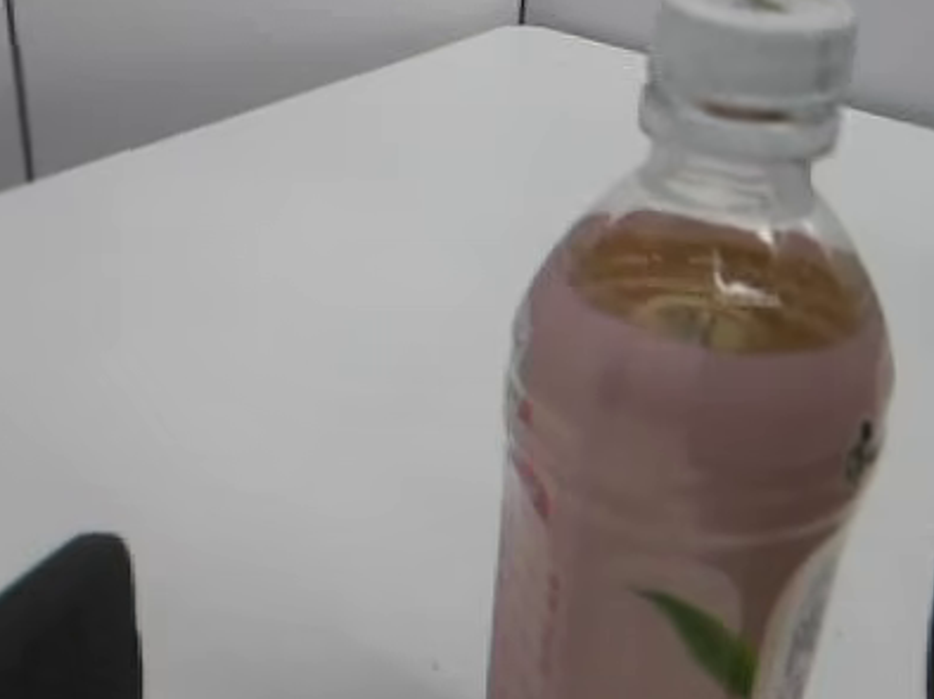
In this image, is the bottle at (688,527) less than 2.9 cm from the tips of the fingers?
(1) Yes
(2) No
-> 2
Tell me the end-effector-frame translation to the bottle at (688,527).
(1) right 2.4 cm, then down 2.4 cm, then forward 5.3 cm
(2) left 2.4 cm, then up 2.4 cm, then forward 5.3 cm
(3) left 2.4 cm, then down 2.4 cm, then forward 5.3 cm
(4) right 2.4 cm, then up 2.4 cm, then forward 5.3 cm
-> 1
